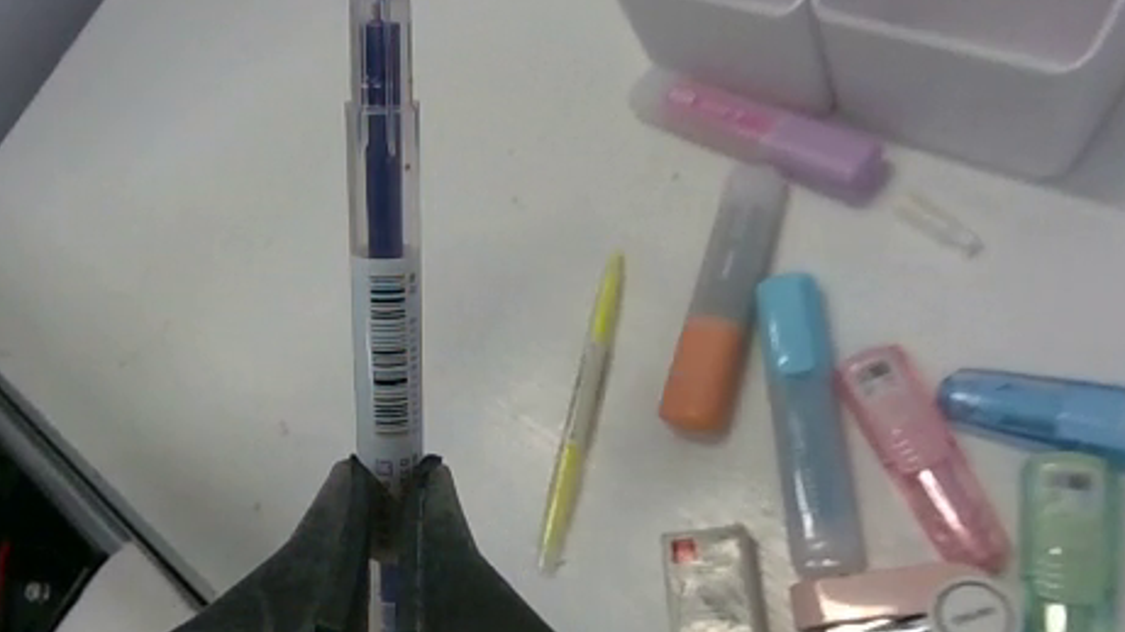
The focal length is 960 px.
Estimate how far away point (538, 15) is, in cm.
50.4
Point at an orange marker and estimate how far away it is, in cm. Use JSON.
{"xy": [726, 335], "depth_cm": 37.4}
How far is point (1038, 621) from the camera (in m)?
0.296
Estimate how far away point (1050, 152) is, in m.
0.337
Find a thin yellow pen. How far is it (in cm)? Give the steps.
Position in the image: (582, 408)
Edge pixels: (545, 569), (622, 253)
Apparent size = √((622 − 545)² + (569 − 253)²) = 325 px
True size ≈ 14.1 cm
Depth = focal length × true size / apparent size = 960 × 14.1 / 325 = 41.6 cm
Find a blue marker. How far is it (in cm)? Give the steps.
Position in the image: (799, 416)
Edge pixels: (788, 275), (830, 574)
Apparent size = √((830 − 788)² + (574 − 275)²) = 302 px
True size ≈ 11.3 cm
Depth = focal length × true size / apparent size = 960 × 11.3 / 302 = 35.9 cm
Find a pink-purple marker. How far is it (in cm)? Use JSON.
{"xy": [765, 135], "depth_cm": 39.7}
